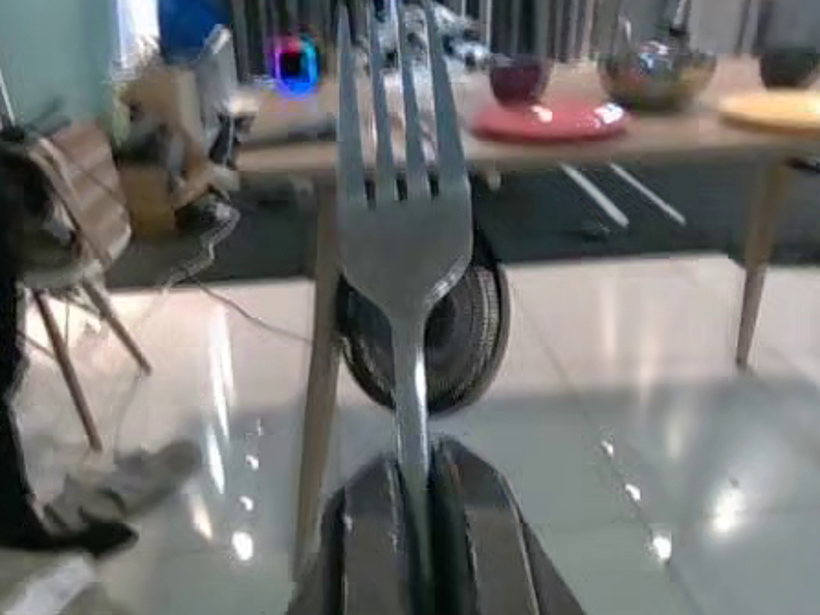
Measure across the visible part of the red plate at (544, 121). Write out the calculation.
Actual size: about 19.1 cm
Edge pixels: (474, 121), (626, 121)
Size in pixels = 626 - 474 = 152 px
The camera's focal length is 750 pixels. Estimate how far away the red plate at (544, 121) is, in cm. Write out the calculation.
Distance from the camera = focal length * actual size / size in pixels = 750 * 19.1 / 152 = 94.2 cm
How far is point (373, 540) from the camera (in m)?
0.081
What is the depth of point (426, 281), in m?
0.125
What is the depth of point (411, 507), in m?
0.093
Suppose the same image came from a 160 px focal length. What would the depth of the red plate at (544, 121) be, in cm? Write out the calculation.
Distance from the camera = focal length * actual size / size in pixels = 160 * 19.1 / 152 = 20.1 cm
